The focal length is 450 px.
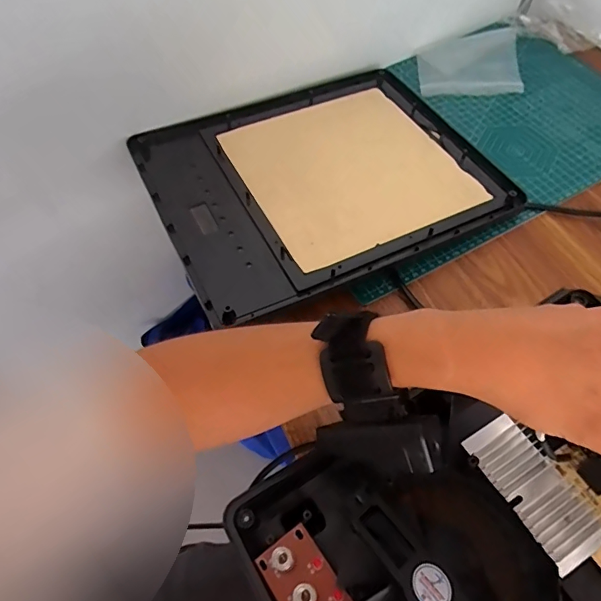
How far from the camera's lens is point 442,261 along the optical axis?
461 millimetres

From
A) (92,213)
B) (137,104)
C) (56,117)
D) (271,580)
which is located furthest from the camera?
(92,213)

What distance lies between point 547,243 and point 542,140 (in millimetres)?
155

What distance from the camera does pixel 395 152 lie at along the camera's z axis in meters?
0.52

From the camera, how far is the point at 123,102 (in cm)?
43.3

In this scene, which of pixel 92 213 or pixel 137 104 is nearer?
pixel 137 104

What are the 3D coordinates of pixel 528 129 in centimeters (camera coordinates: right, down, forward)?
(27.6, -20.7, 55.1)

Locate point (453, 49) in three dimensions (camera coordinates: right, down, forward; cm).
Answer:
(21.4, -35.1, 63.8)

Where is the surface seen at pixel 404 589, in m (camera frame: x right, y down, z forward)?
(0.064, 0.177, 0.278)

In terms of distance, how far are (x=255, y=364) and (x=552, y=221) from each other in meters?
0.38

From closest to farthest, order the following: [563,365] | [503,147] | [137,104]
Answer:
[563,365] → [137,104] → [503,147]

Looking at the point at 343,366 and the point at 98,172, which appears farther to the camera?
the point at 98,172

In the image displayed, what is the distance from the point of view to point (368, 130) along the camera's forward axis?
542 mm

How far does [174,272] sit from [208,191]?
311 millimetres

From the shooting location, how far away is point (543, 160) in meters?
0.52

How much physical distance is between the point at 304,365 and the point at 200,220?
257 millimetres

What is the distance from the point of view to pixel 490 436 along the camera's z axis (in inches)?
13.80

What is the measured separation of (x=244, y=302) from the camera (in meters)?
0.41

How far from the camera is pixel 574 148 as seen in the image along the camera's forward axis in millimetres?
528

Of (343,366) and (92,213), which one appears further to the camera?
(92,213)

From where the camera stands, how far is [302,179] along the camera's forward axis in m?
0.49

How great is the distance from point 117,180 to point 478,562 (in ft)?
1.84

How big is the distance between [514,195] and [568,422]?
12.07 inches
